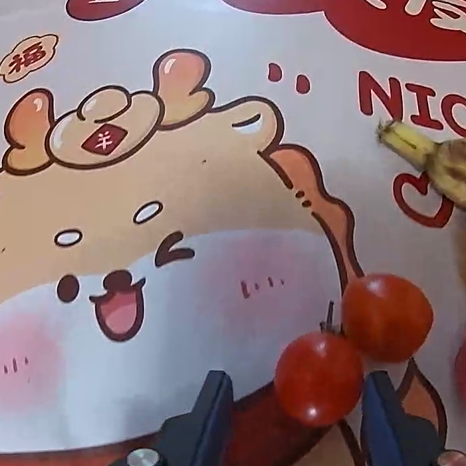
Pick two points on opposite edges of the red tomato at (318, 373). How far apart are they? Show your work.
Real span: about 2.8 cm
Edges: (310, 425), (326, 332)
Span in pixels = sqrt((326 - 310)^2 + (425 - 332)^2) = 94 px
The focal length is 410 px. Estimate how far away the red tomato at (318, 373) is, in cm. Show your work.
Depth = focal length * real span / span in pixels = 410 * 2.8 / 94 = 12.2 cm
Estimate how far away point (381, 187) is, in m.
0.16
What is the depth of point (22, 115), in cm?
14.9
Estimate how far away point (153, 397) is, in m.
0.12
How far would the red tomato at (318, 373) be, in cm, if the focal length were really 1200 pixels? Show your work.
Depth = focal length * real span / span in pixels = 1200 * 2.8 / 94 = 35.7 cm
